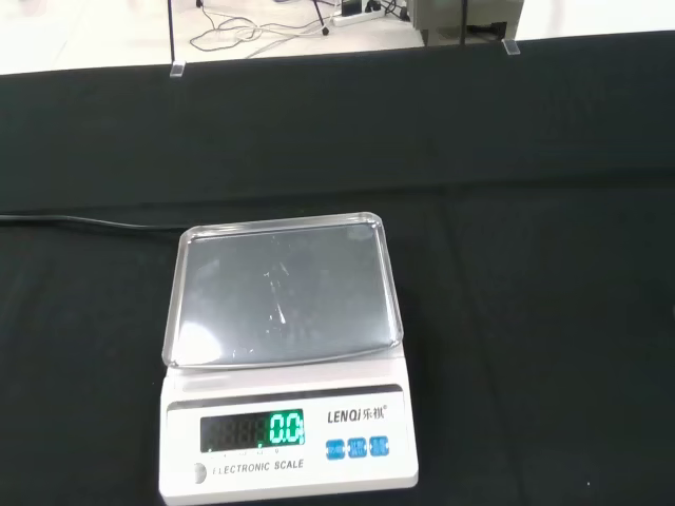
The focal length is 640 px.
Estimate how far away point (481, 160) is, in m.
0.774
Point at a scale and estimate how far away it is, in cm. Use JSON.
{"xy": [287, 390], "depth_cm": 49.1}
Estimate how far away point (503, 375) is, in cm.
55.6
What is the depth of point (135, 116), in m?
0.868
